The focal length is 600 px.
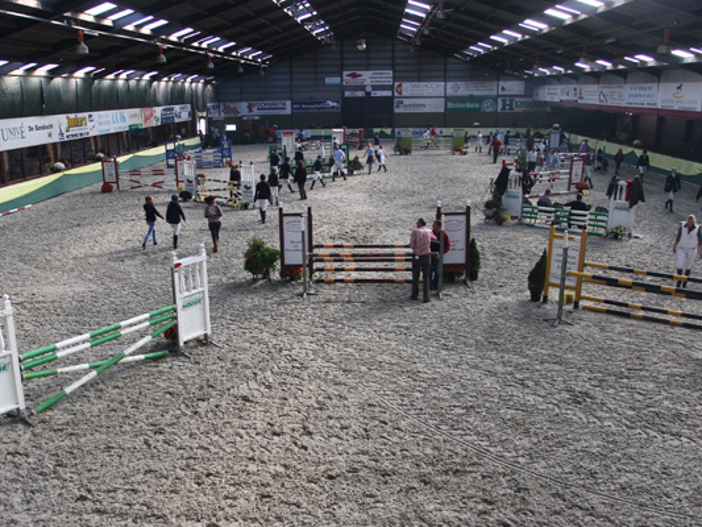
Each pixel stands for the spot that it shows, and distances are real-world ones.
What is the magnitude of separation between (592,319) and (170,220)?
36.1 feet

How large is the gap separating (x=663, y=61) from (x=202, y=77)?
115ft

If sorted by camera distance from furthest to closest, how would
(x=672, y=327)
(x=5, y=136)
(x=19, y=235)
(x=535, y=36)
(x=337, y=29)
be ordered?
(x=337, y=29)
(x=535, y=36)
(x=5, y=136)
(x=19, y=235)
(x=672, y=327)

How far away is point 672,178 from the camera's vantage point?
22.0m

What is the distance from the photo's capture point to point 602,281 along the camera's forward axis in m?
11.0

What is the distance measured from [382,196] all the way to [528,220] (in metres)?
6.71

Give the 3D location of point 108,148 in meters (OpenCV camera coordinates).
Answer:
(-14.16, -6.73, 34.54)

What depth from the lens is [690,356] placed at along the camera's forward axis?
9951 millimetres

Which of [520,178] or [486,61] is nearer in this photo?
[520,178]

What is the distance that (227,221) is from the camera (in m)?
20.6

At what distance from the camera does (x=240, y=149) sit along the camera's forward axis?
158 ft

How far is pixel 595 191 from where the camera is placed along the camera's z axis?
27123 millimetres

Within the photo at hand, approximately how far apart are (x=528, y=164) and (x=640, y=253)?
14740 mm

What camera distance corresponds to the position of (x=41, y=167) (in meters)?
27.2

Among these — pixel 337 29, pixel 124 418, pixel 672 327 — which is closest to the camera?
pixel 124 418

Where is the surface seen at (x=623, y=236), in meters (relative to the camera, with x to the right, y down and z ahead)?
(7.94, -0.79, 17.85)

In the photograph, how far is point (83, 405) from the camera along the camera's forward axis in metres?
8.31

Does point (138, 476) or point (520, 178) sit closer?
point (138, 476)

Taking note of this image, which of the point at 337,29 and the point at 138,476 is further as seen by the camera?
the point at 337,29

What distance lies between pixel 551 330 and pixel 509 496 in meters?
5.25

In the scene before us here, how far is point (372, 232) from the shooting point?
18495 millimetres

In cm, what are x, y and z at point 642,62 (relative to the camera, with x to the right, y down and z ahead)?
(1396, -965, 2945)

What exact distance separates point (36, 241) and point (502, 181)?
50.9 feet
